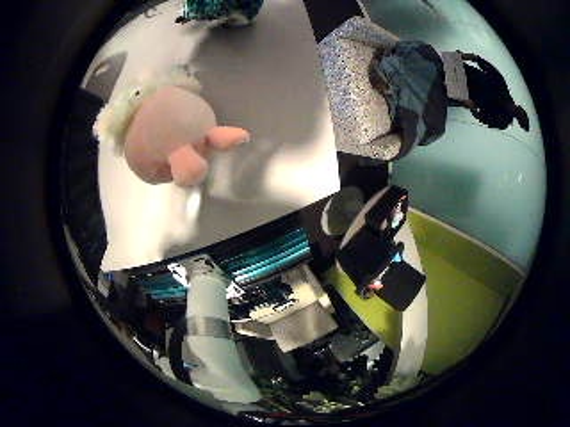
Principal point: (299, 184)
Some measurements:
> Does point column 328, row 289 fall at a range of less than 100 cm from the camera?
No
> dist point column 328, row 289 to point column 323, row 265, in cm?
Approximately 37.8 cm.
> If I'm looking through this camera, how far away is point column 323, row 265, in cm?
Estimated at 161.5 cm.
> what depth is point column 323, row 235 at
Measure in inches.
Around 55.5 in.
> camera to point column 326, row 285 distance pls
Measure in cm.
Looks like 155.7 cm.
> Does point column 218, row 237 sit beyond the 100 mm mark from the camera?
Yes
